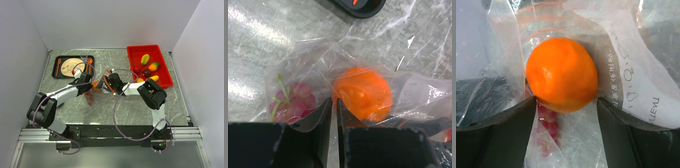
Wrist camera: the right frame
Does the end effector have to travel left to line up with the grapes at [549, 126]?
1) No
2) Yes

2

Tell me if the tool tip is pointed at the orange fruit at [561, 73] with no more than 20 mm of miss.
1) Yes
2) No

2

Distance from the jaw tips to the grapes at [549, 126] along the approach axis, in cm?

0.7 cm

